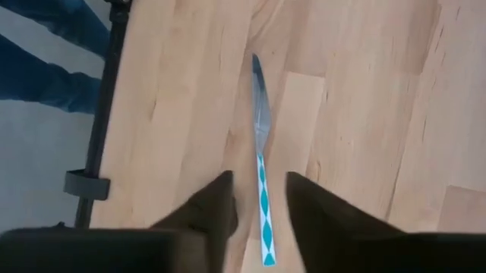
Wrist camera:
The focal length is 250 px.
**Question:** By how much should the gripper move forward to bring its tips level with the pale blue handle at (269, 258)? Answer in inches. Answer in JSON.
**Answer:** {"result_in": 4.1}

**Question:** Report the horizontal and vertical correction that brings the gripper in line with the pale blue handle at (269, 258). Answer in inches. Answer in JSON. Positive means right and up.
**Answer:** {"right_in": 0.8, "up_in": -6.1}

